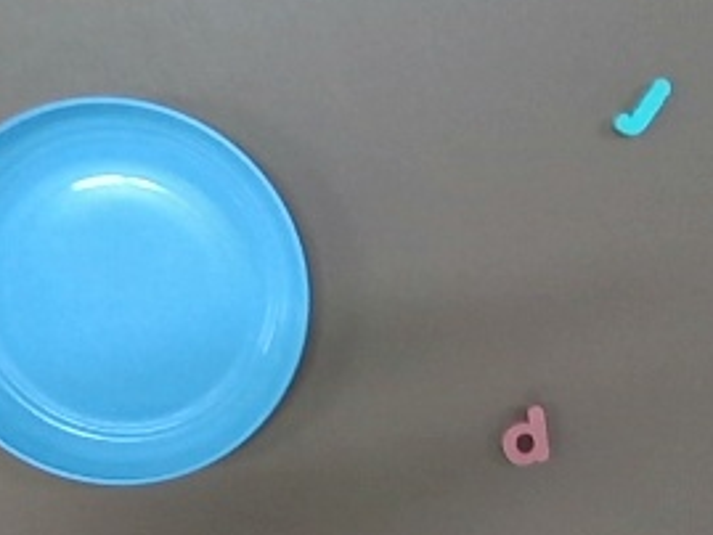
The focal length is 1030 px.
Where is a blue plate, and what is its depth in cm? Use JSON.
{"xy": [109, 292], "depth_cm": 53.4}
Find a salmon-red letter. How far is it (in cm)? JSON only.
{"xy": [528, 438], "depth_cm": 56.5}
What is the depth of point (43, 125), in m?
0.50
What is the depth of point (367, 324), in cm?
54.7
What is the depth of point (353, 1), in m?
0.50
